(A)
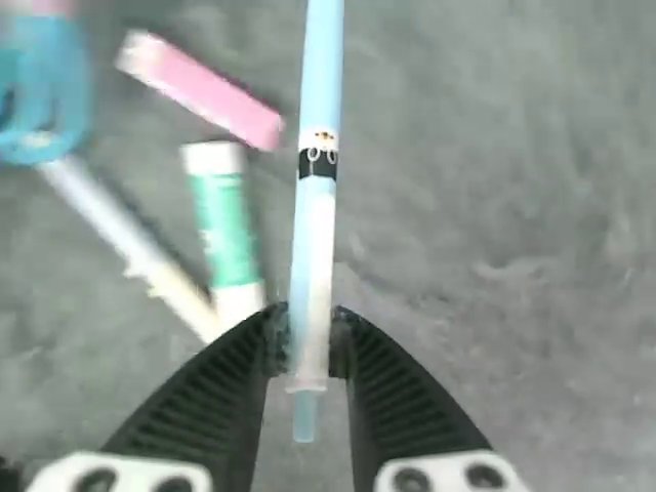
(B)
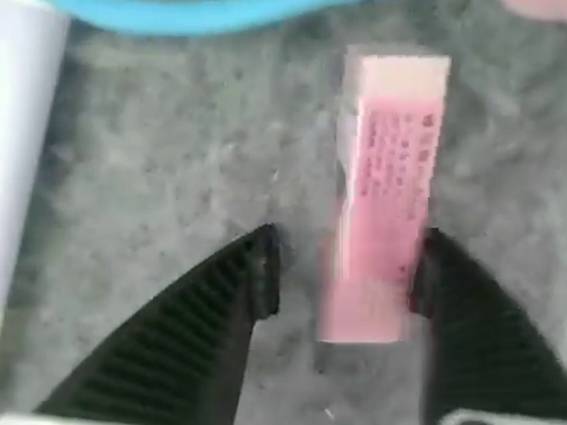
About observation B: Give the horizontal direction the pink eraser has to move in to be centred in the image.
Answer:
left
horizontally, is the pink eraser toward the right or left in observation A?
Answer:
left
